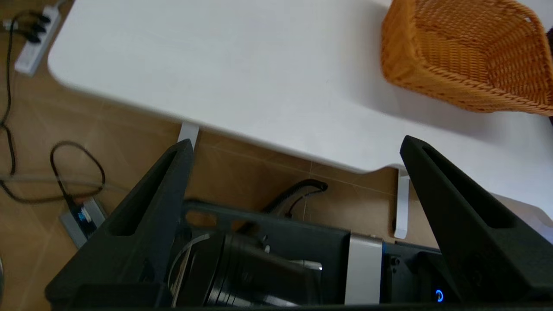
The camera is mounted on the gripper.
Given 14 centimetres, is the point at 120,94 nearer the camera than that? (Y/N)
N.

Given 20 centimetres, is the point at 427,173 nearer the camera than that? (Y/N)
Y.

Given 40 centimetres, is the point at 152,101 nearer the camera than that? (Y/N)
Y.

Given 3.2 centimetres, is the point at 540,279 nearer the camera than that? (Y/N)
N.

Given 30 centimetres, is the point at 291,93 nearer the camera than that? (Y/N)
N.

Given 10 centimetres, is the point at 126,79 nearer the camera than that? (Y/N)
N.

